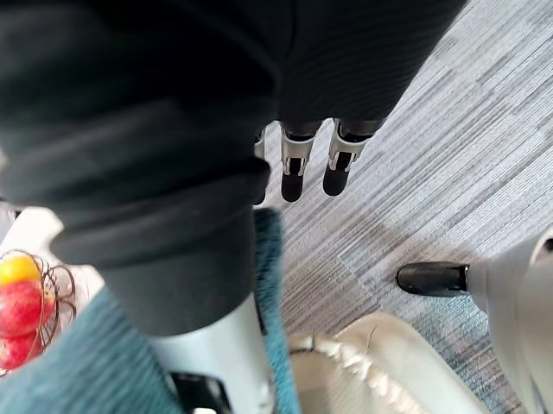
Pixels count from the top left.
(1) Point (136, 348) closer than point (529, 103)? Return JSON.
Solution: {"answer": true}
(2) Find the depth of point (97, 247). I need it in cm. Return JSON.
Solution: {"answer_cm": 5.2}
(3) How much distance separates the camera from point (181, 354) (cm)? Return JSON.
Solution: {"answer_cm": 6.3}
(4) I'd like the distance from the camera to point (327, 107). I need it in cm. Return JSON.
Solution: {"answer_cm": 8.8}
